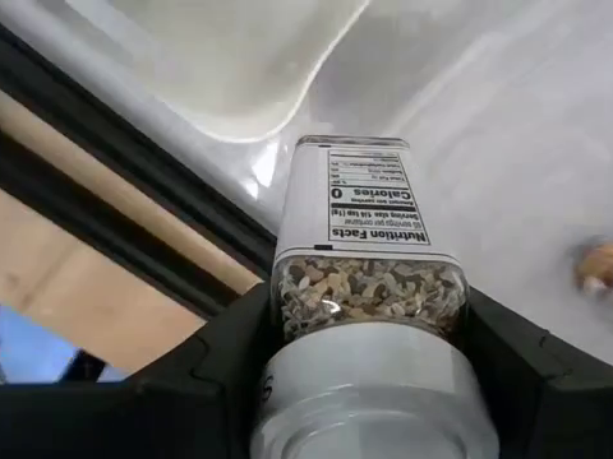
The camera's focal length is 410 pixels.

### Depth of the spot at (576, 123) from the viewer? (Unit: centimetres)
I'd say 21.3 centimetres.

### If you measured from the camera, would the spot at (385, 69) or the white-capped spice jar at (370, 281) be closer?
Closer: the white-capped spice jar at (370, 281)

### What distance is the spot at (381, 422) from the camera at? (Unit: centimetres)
Its depth is about 6.2 centimetres.

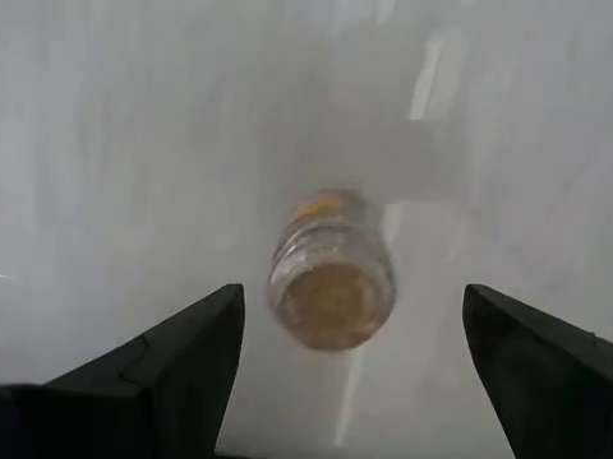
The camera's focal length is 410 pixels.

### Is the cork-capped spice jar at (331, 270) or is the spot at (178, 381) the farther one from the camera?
The cork-capped spice jar at (331, 270).

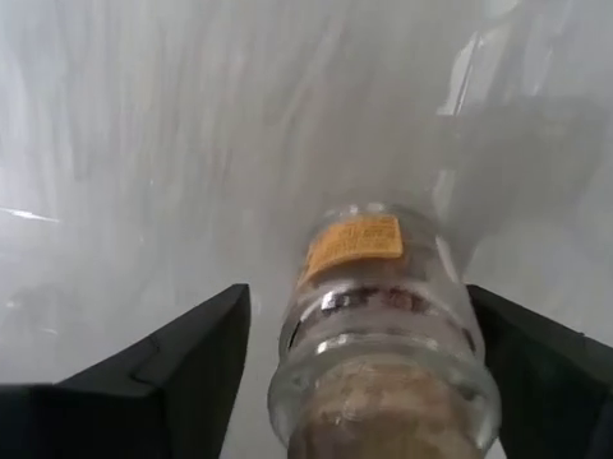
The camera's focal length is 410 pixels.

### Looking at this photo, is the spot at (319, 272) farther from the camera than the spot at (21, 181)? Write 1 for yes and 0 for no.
0

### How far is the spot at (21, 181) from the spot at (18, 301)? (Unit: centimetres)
Approximately 4.3 centimetres.

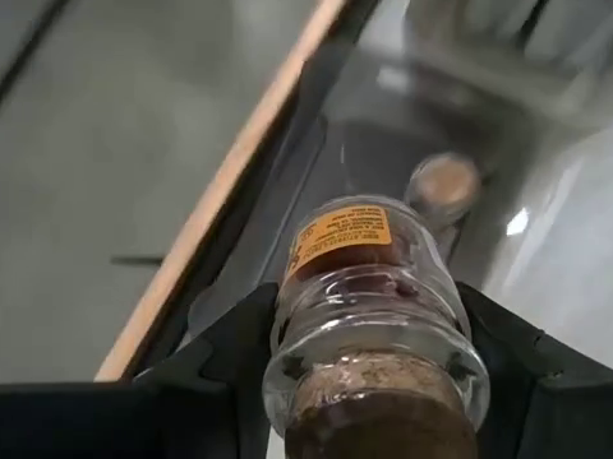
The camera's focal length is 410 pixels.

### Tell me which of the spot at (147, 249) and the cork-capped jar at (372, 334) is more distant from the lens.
the spot at (147, 249)

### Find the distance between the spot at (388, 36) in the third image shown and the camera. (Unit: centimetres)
The spot at (388, 36) in the third image shown sits about 8.8 centimetres away.

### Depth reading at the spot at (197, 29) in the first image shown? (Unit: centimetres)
20.1 centimetres, roughly.

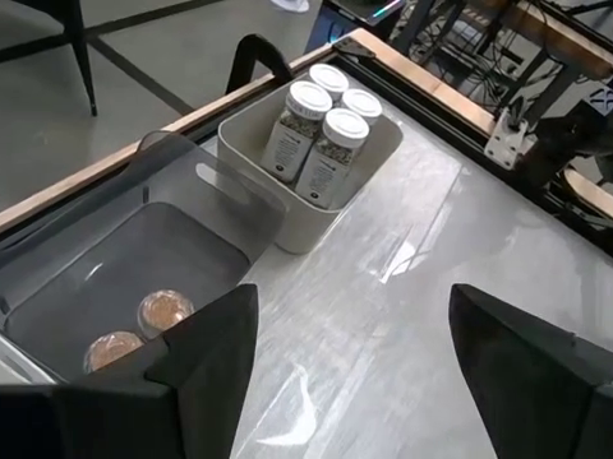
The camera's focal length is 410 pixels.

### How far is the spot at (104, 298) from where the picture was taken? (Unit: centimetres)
33.6 centimetres, roughly.

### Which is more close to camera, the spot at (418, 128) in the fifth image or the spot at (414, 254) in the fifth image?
The spot at (414, 254) in the fifth image, by the look of it.

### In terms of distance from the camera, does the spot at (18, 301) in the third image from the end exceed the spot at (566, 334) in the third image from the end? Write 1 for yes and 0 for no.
1

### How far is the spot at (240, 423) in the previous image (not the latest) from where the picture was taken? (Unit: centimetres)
It's roughly 6.7 centimetres from the lens.

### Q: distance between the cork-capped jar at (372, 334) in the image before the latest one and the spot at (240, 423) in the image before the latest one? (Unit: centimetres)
That's roughly 2.6 centimetres.

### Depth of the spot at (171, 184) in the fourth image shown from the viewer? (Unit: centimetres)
The depth is 126.8 centimetres.

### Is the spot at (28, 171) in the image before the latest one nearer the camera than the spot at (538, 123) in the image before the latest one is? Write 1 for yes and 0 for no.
0

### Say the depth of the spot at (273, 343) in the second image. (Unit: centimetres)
Estimated at 18.8 centimetres.

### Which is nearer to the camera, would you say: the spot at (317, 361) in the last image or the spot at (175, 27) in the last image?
The nearer one is the spot at (317, 361) in the last image.

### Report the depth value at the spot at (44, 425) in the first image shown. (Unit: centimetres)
3.5 centimetres or so.

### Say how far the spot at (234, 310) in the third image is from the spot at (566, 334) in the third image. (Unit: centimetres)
6.5 centimetres or so.

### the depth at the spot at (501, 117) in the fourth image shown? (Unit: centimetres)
Looks like 30.1 centimetres.

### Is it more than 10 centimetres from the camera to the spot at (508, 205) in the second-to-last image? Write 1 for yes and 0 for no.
1

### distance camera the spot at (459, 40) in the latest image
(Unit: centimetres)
Depth: 249.9 centimetres.

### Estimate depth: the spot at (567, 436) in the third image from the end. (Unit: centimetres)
The depth is 6.5 centimetres.

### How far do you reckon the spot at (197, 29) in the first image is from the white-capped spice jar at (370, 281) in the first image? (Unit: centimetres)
Somewhere around 17.5 centimetres.

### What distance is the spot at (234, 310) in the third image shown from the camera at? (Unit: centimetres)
Its depth is about 8.8 centimetres.

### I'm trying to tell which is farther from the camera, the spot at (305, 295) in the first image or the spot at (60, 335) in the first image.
It's the spot at (60, 335) in the first image.

